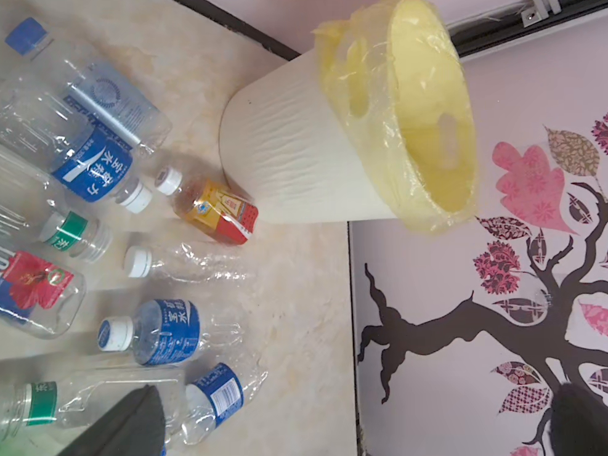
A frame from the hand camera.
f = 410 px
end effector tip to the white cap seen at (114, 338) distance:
16 inches.
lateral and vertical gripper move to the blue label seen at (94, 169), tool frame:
Left 10 inches / down 3 inches.
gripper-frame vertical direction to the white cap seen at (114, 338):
Down.
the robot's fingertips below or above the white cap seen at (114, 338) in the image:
Below.
